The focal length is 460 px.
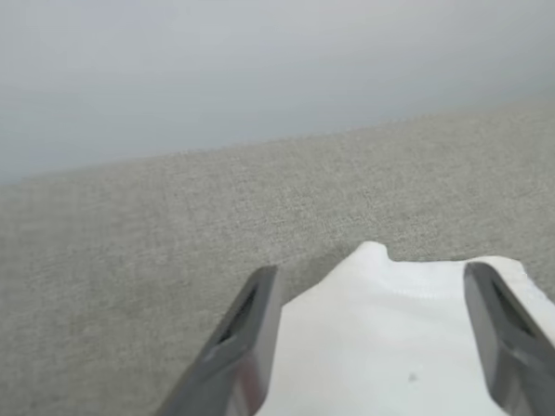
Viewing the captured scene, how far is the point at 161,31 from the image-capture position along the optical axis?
1.089 feet

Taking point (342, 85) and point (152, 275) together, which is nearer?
point (152, 275)

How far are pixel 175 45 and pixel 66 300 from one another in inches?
7.64

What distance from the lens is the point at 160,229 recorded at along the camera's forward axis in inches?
9.85

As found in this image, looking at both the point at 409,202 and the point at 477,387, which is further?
the point at 409,202

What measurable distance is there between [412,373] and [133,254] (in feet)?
0.474

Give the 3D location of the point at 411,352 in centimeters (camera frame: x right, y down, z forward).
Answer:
(5.9, 6.5, 19.9)

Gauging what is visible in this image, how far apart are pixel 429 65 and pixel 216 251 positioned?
0.260 metres

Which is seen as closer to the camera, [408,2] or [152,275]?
[152,275]

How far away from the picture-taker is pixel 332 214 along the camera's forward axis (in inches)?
9.96

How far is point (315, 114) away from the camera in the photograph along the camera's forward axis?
0.412 metres

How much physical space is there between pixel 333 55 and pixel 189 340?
24.7 cm

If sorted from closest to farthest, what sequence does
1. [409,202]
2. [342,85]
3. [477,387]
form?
[477,387]
[409,202]
[342,85]

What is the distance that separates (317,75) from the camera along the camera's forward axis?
378 millimetres

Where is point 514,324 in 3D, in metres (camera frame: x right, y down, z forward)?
(0.045, 0.022, 0.081)

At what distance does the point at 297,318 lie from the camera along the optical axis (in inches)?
8.36

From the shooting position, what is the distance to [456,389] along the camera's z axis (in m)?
0.190

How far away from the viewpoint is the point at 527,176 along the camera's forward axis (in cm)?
26.6

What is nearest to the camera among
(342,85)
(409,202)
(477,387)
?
(477,387)

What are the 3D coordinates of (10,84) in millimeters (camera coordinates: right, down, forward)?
(-179, -85, 351)

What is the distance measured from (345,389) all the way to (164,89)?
0.885 feet

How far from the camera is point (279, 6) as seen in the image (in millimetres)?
326

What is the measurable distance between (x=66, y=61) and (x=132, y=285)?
0.622 ft
